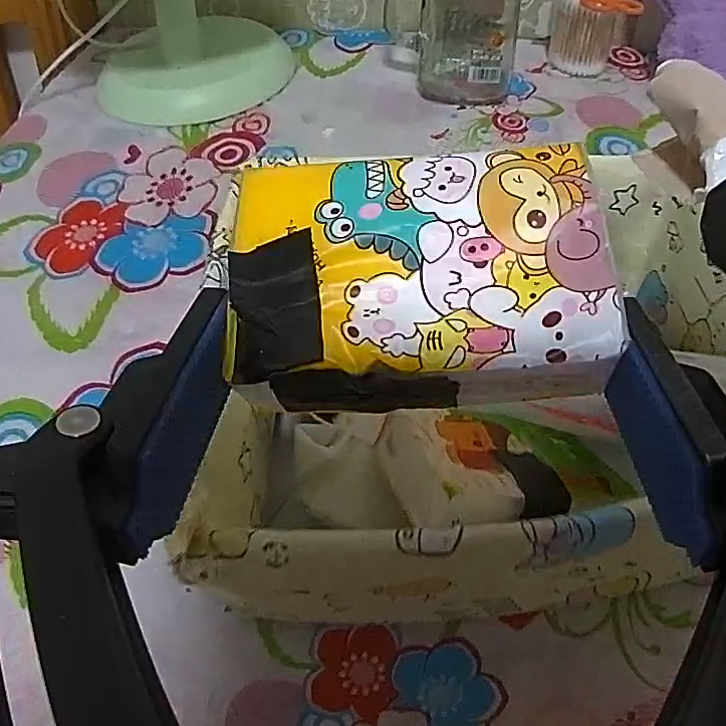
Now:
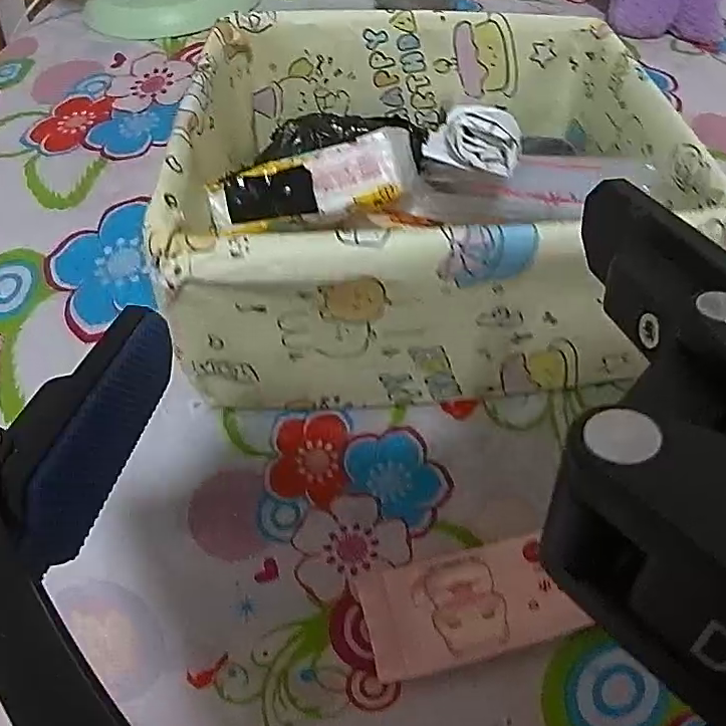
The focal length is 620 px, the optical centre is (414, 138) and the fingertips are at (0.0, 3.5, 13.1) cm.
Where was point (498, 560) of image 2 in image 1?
out of view
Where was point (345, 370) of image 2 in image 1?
[398, 611]
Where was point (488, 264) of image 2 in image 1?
[573, 552]
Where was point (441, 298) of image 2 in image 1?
[514, 578]
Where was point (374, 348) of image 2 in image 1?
[432, 602]
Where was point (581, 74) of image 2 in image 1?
[666, 222]
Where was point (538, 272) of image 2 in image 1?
[626, 546]
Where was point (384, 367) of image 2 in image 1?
[441, 608]
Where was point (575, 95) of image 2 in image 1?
[657, 242]
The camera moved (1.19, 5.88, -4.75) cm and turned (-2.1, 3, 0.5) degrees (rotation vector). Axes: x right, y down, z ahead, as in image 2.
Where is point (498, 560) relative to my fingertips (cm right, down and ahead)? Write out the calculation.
Match in image 1: out of view, so can't triangulate
Estimated depth ~ 16.8 cm
Right of the camera ~ 2.7 cm
Down from the camera ~ 13.9 cm
Offset = (right, down, depth) - fingertips = (2.7, 13.9, 16.8) - (0.0, 3.5, 13.1) = (2.7, 10.4, 3.7) cm
Would closing now pinch that exact spot? no
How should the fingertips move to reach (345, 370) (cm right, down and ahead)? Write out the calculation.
Match in image 1: (398, 611)
Lens distortion: too large to triangulate
Estimated depth ~ 19.9 cm
Right of the camera ~ -2.3 cm
Down from the camera ~ 7.9 cm
Offset = (right, down, depth) - fingertips = (-2.3, 7.9, 19.9) - (0.0, 3.5, 13.1) = (-2.3, 4.4, 6.8) cm
Would closing now pinch that exact spot? no
